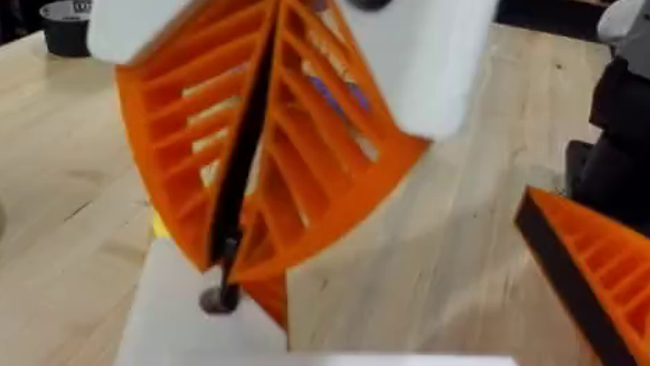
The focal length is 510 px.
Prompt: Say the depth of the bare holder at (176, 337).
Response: The bare holder at (176, 337) sits about 0.120 m away.

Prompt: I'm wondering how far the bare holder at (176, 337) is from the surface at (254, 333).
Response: About 0.020 m.

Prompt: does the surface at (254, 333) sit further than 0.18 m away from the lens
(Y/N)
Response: N

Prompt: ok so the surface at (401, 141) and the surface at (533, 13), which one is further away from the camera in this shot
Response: The surface at (533, 13) is the more distant one.

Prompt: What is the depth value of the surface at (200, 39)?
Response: 0.138 m.

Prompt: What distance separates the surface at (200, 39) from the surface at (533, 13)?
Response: About 1.989 m.

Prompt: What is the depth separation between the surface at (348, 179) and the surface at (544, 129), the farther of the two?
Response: Something like 0.483 m.

